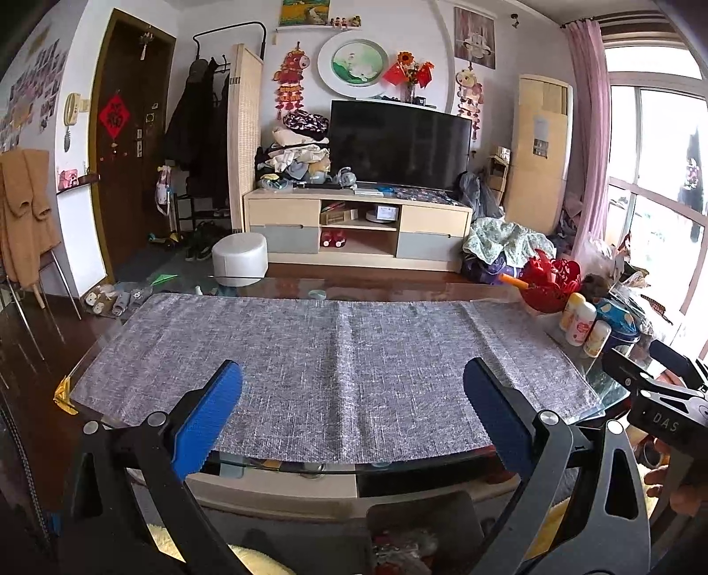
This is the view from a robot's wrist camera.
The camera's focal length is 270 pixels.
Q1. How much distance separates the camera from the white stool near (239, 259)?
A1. ~129.4 cm.

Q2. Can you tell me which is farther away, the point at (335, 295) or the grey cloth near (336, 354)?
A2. The point at (335, 295).

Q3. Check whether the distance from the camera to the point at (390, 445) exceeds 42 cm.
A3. No.

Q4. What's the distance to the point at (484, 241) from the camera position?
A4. ~169.1 cm.

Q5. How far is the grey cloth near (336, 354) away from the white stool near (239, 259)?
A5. ~102.3 cm.

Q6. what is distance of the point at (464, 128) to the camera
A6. ~176.3 cm.

